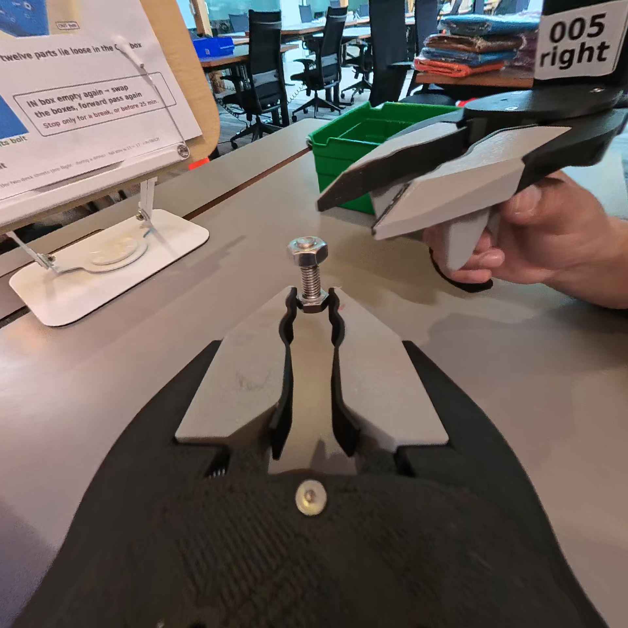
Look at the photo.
**Can you tell me which is farther away, the surface at column 302, row 49 or the surface at column 142, row 98?**
the surface at column 302, row 49

**Can you tell me which is farther away, the surface at column 447, row 497 or the surface at column 597, row 416?**
the surface at column 597, row 416

**Can you tell me which is farther away, the surface at column 127, row 81 or the surface at column 1, row 205?**
the surface at column 127, row 81

**Could you work out the distance between the surface at column 142, row 98 and the surface at column 127, row 81?**
1.5 cm

**How far does the surface at column 254, row 36 lie from the point of view of this shot?**
214.8 cm

